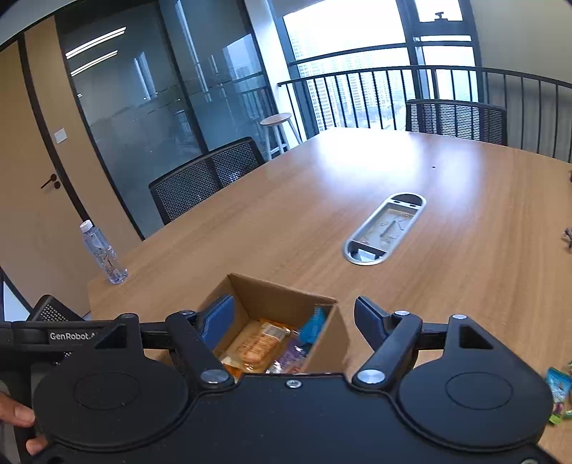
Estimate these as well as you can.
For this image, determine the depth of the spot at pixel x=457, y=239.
~421 mm

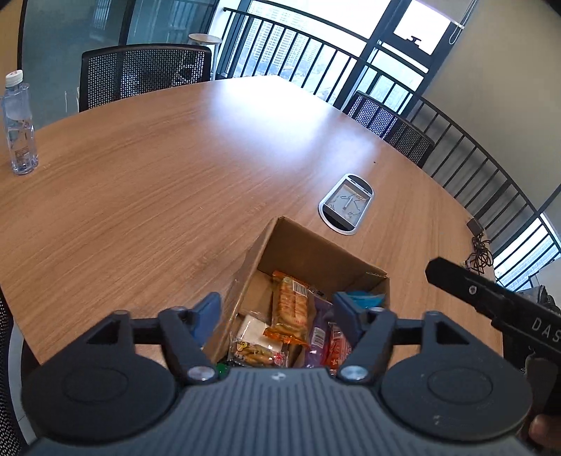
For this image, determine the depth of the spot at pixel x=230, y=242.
~367 mm

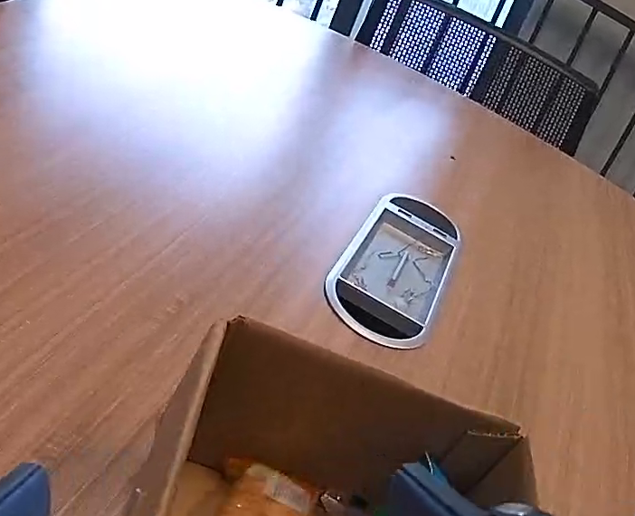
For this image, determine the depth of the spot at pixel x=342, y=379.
~292 mm

